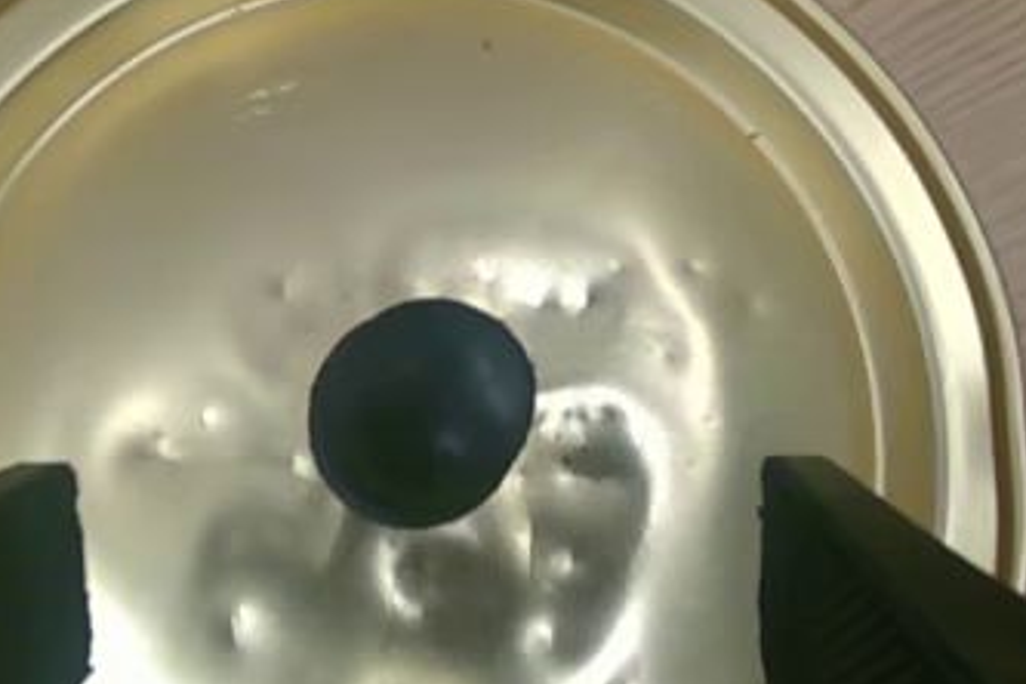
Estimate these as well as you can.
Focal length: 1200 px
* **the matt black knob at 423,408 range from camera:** 5.3 in.
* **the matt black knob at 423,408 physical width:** 1.1 in.
